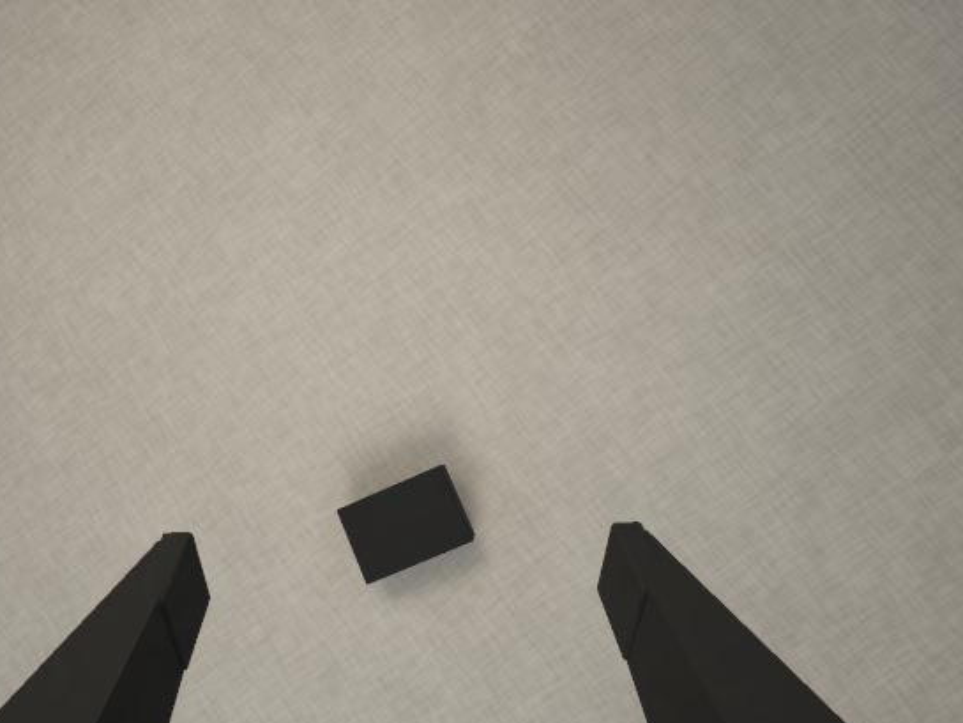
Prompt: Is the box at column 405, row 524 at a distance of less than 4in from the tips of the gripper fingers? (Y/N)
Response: N

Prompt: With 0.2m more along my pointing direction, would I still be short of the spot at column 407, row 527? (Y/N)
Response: N

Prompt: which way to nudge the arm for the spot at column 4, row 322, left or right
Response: Left

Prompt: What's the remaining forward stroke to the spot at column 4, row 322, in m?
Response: 0.310m

